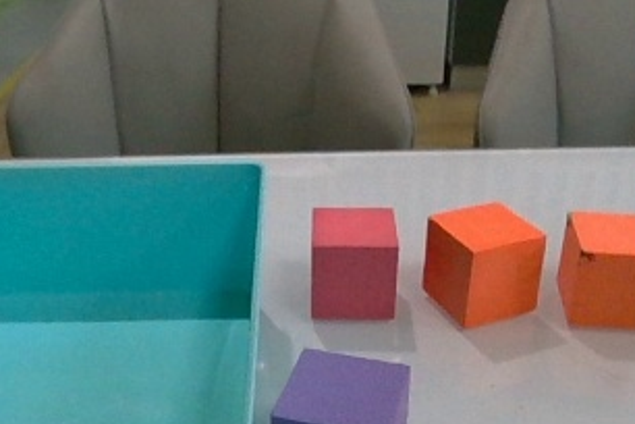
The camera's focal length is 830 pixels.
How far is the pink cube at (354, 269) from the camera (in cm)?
57.6
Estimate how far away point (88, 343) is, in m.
0.56
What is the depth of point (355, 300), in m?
0.57
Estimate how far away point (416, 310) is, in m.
0.59
